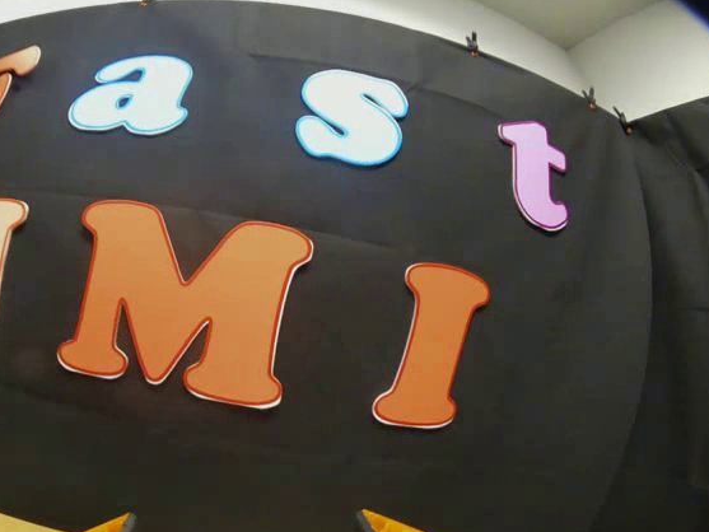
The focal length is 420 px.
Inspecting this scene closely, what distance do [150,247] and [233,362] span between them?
227 millimetres

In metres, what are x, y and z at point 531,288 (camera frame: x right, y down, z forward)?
(0.343, 0.031, 0.737)

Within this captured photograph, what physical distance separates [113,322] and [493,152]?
77.8 centimetres

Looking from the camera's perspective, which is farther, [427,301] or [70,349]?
[427,301]

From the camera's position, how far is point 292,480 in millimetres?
563

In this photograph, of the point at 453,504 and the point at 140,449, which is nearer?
the point at 140,449

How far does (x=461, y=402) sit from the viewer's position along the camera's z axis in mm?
657

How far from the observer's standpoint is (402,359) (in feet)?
2.082

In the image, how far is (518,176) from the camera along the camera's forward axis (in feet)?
2.582

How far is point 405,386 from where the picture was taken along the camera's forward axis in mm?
629

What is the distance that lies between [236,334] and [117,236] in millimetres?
243

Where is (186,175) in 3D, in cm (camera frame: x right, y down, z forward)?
(-25.0, -17.1, 59.0)

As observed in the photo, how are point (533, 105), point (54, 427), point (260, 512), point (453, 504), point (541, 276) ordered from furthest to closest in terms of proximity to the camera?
1. point (533, 105)
2. point (541, 276)
3. point (453, 504)
4. point (260, 512)
5. point (54, 427)

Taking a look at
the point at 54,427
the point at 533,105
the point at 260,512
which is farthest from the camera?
the point at 533,105

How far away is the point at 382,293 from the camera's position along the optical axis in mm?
639

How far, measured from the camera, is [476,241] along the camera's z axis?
0.716 meters

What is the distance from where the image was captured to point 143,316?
20.42 inches

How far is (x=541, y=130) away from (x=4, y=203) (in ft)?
3.607

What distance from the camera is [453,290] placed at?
2.214ft

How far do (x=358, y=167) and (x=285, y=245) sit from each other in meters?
0.204

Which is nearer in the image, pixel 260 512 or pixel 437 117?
pixel 260 512

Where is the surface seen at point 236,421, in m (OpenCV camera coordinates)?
(-0.169, 0.261, 0.544)

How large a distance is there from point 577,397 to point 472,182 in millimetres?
526
